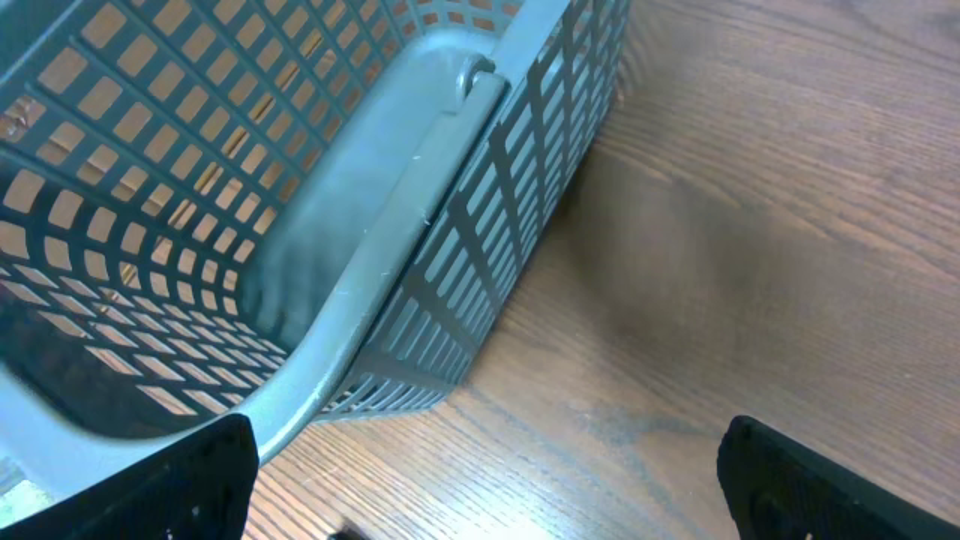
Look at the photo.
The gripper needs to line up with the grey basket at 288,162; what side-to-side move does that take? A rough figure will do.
18 cm to the left
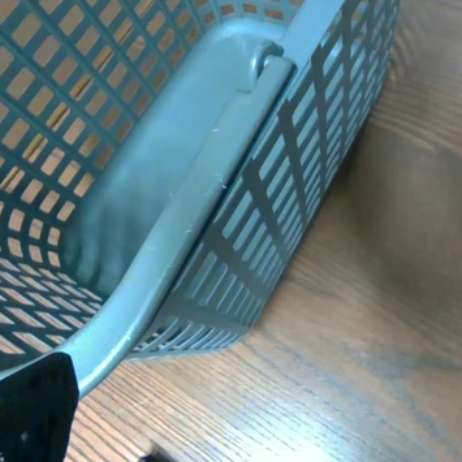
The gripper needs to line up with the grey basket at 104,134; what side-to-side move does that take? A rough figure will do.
18 cm to the left
